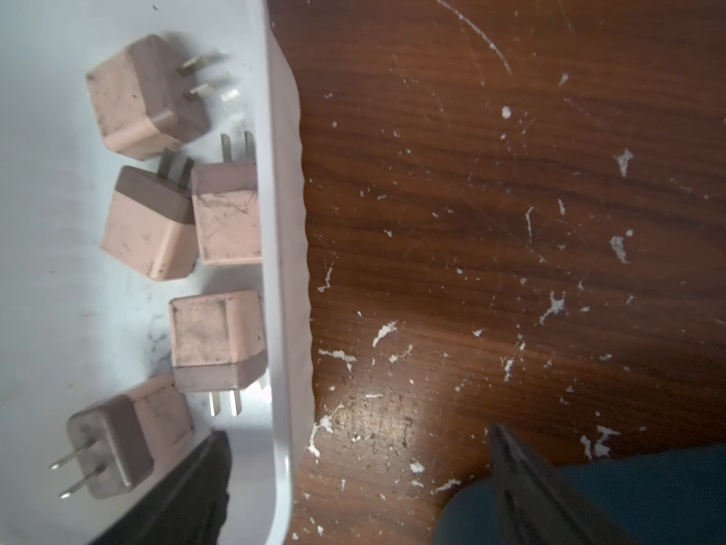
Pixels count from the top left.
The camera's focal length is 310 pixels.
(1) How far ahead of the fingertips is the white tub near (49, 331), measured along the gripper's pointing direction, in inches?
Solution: 3.0 inches
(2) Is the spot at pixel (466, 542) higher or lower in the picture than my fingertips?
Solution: lower
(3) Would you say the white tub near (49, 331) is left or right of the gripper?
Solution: left
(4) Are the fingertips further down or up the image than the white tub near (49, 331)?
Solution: down
